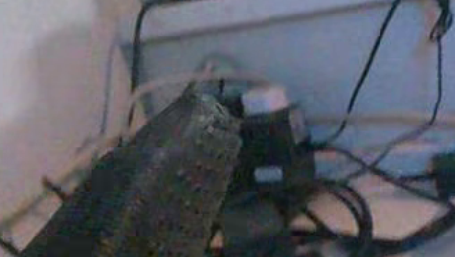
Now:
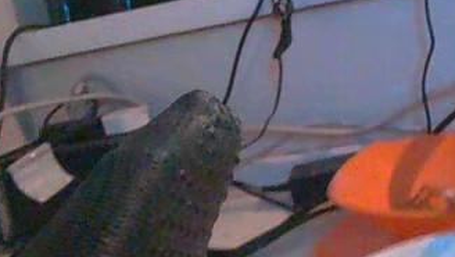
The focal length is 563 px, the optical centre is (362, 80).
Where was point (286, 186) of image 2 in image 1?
[428, 176]
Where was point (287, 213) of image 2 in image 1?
[439, 203]
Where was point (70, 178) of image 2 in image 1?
hidden
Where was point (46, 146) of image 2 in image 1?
hidden
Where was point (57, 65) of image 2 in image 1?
[184, 43]
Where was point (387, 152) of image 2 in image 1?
out of view
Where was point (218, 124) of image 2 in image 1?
on the gripper
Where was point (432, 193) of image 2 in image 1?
out of view
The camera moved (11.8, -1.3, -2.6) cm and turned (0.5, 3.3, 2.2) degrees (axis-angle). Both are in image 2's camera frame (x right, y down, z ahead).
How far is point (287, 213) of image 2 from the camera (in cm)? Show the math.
Match in image 1: (439, 203)
Lens distortion: small
Without the rotation = (439, 203) rotated by (-0.5, -3.3, -2.2) degrees = (411, 205)
Parallax in x = 411 − 287 = 124 px
Pixels from centre = 411 − 362 = 49 px
Depth = (focal length × move right − pixels from centre × move ahead) / parallax = (563 × 11.8 − 49 × (-2.6)) / 124 = (6643.4 − (-127.4)) / 124 = 6770.8 / 124 = 54.6 cm
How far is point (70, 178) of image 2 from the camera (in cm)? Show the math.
Match in image 1: hidden, so can't triangulate
Depth ≈ 53.7 cm
